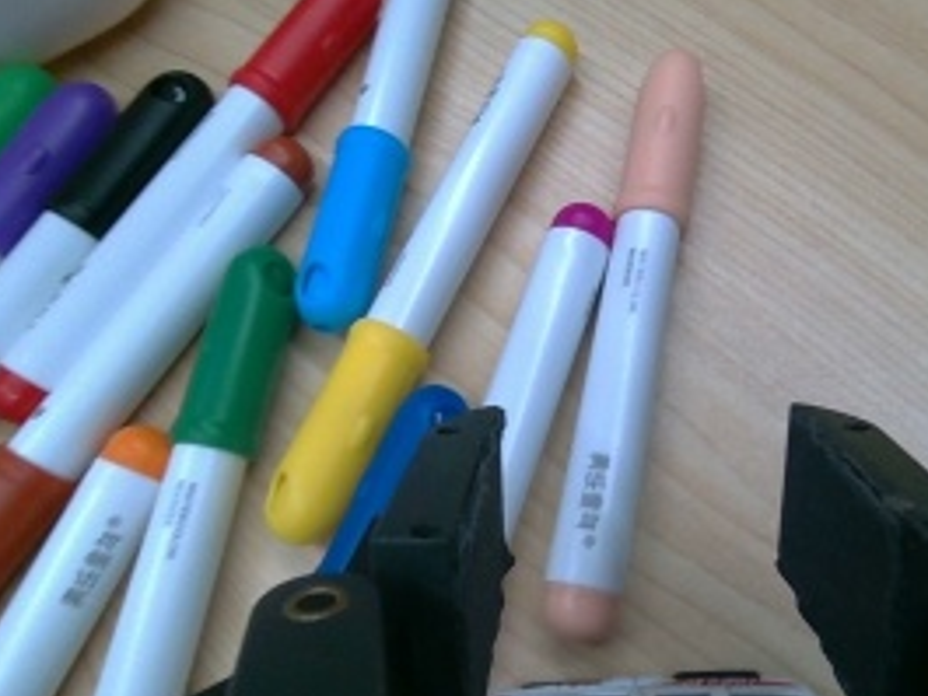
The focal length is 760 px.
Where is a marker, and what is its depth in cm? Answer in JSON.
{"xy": [590, 543], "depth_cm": 14.2}
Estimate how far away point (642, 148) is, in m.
0.17
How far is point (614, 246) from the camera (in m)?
0.16
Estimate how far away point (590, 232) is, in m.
0.16
